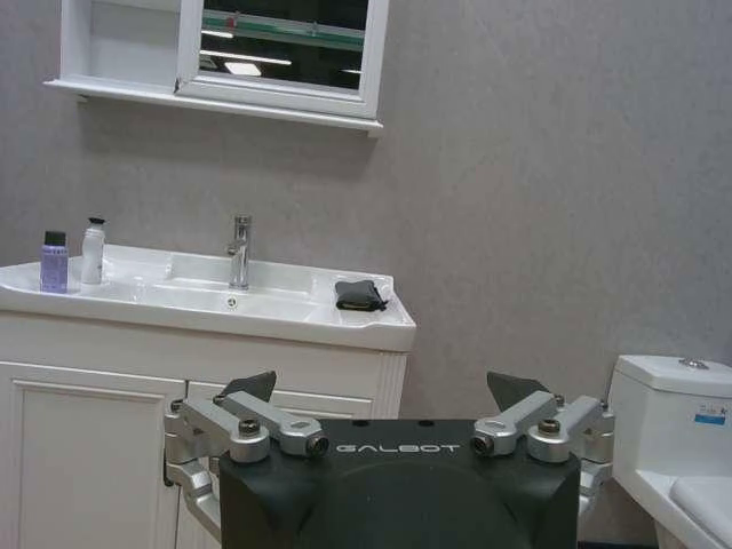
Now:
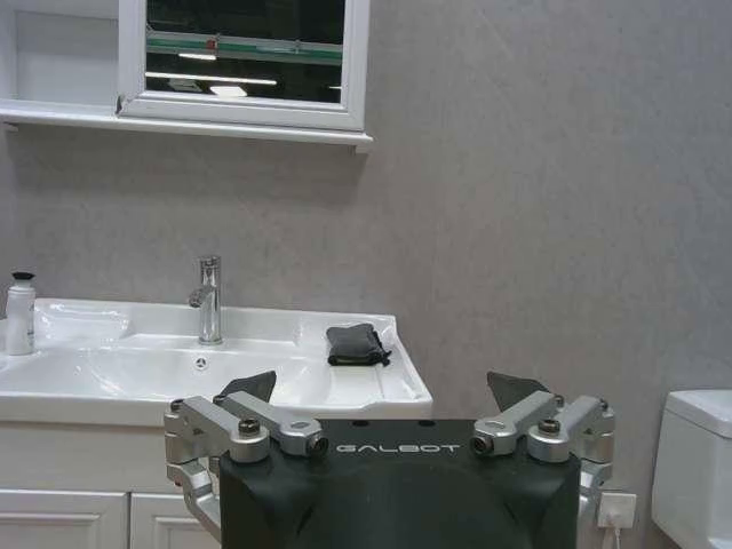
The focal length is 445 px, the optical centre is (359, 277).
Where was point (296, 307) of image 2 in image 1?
[311, 264]
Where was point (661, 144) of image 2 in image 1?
[627, 145]
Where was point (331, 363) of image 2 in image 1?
[338, 307]
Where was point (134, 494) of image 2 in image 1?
[191, 382]
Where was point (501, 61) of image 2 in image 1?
[496, 65]
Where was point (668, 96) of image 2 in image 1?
[636, 104]
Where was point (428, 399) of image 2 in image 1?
[414, 325]
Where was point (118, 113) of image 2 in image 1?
[175, 93]
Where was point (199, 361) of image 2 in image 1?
[230, 301]
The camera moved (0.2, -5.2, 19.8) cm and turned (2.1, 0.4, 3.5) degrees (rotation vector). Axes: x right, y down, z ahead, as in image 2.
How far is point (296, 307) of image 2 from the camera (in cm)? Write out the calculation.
Match in image 1: (311, 264)
Lens distortion: small
Corrected for the turn = (311, 264) rotated by (-2.1, -0.4, -3.5) degrees = (308, 283)
Parallax in y = 283 - 307 = -24 px
Pixels from centre = 283 - 277 = 6 px
Depth = (focal length * move down - pixels from centre * move ahead) / parallax = (445 * (-5.2) - 6 * 19.8) / (-24) = (-2314 - 118.8) / (-24) = -2432.8 / (-24) = 101.4 cm
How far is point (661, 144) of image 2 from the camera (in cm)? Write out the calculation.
Match in image 1: (627, 145)
Lens distortion: small
Corrected for the turn = (627, 145) rotated by (-2.1, -0.4, -3.5) degrees = (612, 147)
Parallax in x = 612 - 661 = -49 px
Pixels from centre = 612 - 359 = 253 px
Depth = (focal length * move right - pixels from centre * move ahead) / parallax = (445 * 0.2 - 253 * 19.8) / (-49) = (89 - 5009.4) / (-49) = -4920.4 / (-49) = 100.4 cm
